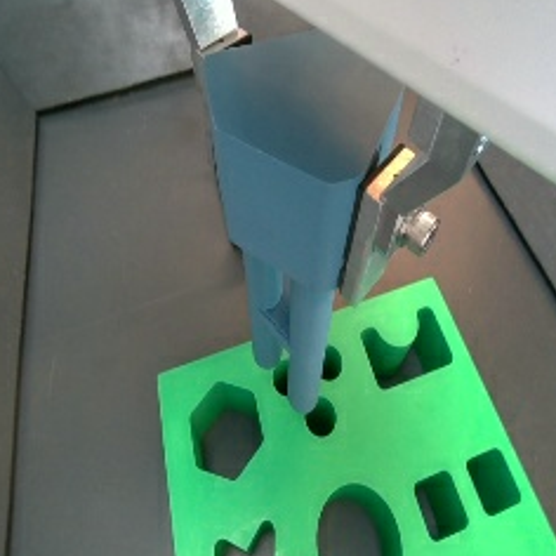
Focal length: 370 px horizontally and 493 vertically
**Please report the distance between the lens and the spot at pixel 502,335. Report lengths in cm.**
34.3

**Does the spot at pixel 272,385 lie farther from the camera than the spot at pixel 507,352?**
No

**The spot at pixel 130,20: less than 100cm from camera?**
Yes

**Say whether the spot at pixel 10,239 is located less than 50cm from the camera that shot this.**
Yes

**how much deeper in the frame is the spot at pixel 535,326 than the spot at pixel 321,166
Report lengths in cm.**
22.9

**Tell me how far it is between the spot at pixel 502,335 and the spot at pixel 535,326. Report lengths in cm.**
3.4

